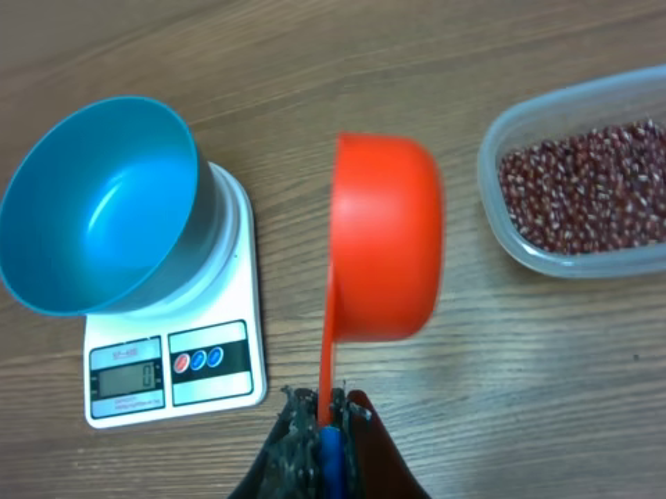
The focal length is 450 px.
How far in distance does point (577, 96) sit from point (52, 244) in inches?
15.70

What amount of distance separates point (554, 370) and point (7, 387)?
459mm

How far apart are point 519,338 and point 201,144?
334 mm

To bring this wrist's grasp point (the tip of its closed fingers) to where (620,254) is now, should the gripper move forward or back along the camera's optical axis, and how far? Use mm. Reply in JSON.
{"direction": "forward", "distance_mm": 143}

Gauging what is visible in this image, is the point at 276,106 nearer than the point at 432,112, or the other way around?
the point at 432,112

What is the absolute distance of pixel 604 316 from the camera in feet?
0.971

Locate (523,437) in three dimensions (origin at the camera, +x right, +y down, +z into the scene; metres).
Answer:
(0.123, 0.121, 0.286)

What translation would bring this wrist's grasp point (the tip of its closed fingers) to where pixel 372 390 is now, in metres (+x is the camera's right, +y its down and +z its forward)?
(0.027, 0.066, 0.227)

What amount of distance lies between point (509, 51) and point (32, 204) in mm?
412

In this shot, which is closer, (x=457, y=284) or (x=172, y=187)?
(x=457, y=284)

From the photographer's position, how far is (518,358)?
0.993 feet

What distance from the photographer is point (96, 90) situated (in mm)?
517

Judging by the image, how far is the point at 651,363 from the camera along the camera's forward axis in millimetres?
280

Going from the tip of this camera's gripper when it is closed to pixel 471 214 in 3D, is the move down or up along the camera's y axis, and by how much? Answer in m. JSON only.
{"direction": "up", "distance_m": 0.062}

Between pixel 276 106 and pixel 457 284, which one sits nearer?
pixel 457 284

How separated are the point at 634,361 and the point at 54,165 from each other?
1.455ft

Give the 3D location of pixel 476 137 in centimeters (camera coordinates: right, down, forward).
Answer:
(11.7, -9.1, 36.5)

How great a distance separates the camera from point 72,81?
535mm

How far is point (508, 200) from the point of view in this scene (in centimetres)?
29.3

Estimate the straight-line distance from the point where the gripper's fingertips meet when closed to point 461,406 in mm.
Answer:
236

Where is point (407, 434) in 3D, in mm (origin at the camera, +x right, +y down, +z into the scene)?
(51, 126, 306)

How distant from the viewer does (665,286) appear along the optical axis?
29.2cm

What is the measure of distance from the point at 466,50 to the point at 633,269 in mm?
248

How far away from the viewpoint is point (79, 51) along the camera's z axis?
548 millimetres

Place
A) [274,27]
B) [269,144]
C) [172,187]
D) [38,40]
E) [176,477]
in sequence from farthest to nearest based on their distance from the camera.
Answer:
[38,40], [274,27], [269,144], [172,187], [176,477]

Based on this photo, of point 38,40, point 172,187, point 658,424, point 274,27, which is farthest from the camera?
point 38,40

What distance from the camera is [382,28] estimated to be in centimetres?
43.1
